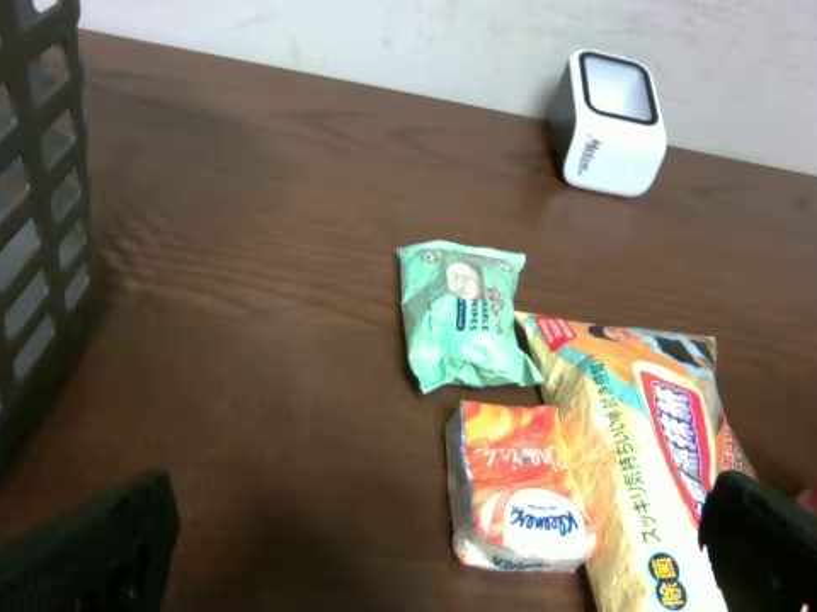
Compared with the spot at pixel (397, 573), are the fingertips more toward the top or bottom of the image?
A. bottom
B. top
B.
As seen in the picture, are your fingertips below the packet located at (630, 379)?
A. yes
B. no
A.
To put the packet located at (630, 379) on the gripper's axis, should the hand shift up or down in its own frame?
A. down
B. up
A.
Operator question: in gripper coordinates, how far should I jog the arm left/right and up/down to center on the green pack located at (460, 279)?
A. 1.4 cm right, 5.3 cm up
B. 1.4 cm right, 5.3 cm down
B.
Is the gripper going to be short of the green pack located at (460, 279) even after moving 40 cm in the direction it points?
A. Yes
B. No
B.
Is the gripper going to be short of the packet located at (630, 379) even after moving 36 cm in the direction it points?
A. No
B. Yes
A.
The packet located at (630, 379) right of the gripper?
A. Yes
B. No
A.
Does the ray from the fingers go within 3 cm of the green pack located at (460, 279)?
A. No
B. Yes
A.
